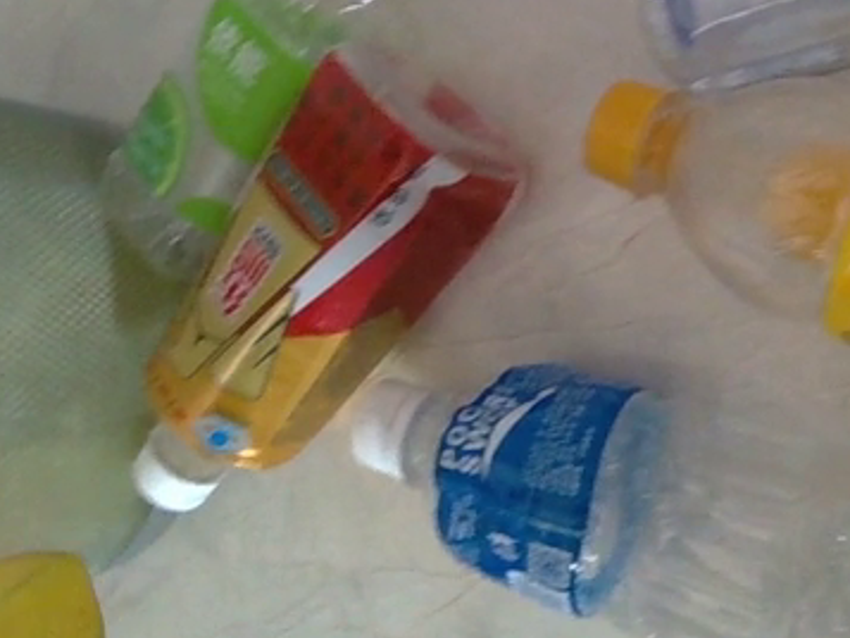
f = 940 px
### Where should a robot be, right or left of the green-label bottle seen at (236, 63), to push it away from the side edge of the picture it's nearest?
left

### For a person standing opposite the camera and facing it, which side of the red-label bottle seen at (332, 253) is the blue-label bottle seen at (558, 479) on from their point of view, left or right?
left

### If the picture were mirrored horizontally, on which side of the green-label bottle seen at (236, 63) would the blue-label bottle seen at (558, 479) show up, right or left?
left

